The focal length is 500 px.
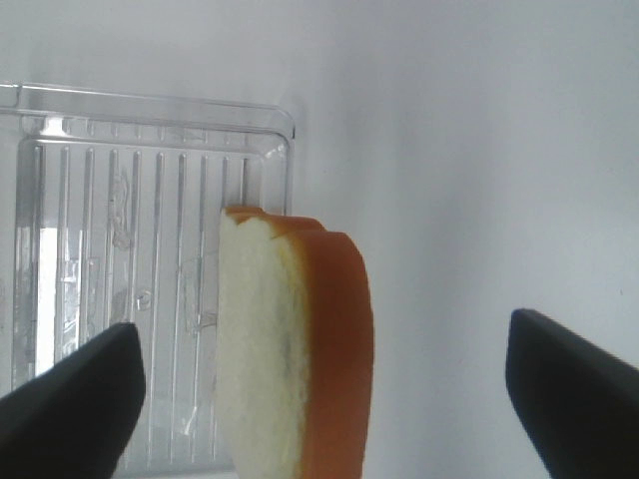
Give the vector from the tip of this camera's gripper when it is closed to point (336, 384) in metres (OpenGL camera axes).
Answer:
(0.005, -0.014, -0.019)

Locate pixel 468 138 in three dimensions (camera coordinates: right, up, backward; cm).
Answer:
(8.6, 4.9, -29.1)

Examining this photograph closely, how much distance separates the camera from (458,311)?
11.56 inches

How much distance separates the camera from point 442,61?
0.286 metres

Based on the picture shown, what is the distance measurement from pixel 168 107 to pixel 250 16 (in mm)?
64

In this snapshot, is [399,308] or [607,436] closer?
[607,436]

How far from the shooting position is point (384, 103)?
0.915 ft

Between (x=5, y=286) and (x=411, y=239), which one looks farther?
(x=411, y=239)

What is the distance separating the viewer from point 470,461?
299 millimetres

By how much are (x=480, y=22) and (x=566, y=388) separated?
0.247m

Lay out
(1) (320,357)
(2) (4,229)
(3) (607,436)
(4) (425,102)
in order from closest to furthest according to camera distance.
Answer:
(3) (607,436)
(1) (320,357)
(2) (4,229)
(4) (425,102)

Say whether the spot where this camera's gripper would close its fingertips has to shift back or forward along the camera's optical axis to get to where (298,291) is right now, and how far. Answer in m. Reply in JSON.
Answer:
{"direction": "forward", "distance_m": 0.024}

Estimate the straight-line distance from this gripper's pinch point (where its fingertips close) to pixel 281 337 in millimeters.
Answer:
37

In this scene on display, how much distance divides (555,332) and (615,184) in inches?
10.04

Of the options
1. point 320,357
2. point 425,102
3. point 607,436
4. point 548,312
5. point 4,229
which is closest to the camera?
point 607,436

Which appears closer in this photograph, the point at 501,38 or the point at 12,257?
the point at 12,257

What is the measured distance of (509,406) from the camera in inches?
11.95

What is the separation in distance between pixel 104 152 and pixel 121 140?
0.033 feet

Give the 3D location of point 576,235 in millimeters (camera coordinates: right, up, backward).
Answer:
(158, -8, -309)

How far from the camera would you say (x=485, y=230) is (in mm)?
296

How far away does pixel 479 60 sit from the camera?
0.953 feet

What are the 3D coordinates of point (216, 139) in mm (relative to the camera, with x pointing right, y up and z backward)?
(-54, 43, -260)

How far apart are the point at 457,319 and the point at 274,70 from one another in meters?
0.176

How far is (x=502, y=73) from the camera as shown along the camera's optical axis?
29.4cm

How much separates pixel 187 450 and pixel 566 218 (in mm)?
255

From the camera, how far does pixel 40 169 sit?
243 millimetres

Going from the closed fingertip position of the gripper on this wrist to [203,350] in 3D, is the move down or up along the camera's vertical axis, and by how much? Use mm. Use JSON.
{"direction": "down", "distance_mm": 36}
